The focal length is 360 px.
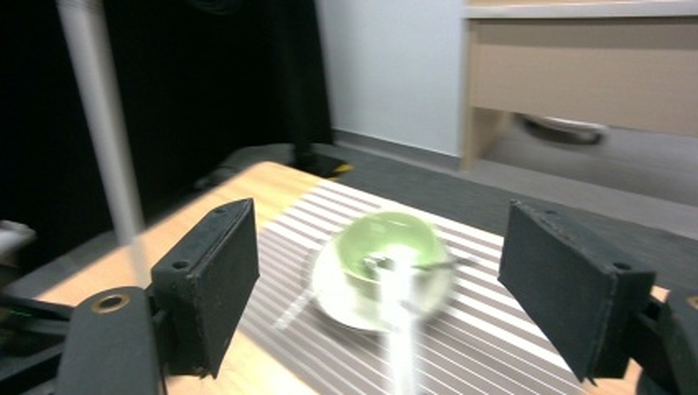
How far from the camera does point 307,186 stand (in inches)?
25.99

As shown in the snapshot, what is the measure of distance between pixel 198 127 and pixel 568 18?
1.52 metres

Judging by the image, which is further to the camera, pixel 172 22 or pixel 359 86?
pixel 359 86

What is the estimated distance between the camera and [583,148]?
5.557 ft

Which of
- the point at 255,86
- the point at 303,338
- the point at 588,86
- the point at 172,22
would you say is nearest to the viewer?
the point at 303,338

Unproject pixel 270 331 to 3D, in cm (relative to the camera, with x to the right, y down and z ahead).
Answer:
(-9.0, 15.6, 41.4)

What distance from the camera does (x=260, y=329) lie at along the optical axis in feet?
1.37

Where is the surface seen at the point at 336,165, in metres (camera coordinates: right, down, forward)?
(-0.060, -0.166, 1.881)

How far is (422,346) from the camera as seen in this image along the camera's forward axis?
0.37 m

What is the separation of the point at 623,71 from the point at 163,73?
64.96 inches

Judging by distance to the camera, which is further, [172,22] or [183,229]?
[172,22]

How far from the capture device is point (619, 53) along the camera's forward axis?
1.10 m

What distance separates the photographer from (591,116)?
1.24 metres

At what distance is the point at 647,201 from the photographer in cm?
134.9

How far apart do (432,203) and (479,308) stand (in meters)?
1.15

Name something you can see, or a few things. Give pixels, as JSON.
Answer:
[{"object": "held chopstick", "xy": [102, 124]}]

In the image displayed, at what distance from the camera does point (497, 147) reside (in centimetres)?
181.4

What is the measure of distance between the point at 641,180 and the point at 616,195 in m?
0.16
